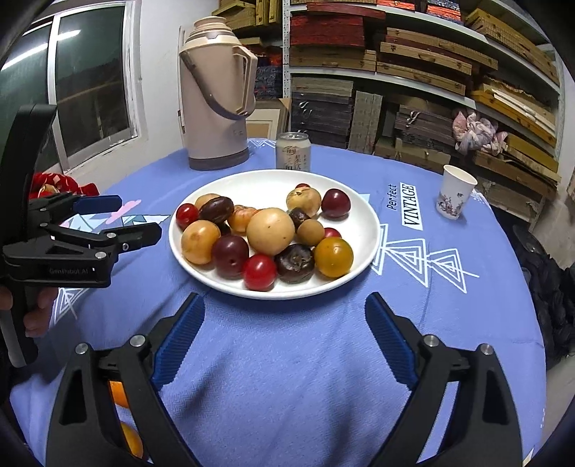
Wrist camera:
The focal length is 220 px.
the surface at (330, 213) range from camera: 29.1 cm
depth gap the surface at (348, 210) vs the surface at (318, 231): 7.6 cm
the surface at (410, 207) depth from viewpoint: 34.7 cm
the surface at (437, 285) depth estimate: 20.9 cm
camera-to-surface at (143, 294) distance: 20.3 cm
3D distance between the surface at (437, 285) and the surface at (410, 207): 18.2 cm
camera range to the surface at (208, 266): 21.9 cm
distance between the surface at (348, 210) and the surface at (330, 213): 2.4 cm
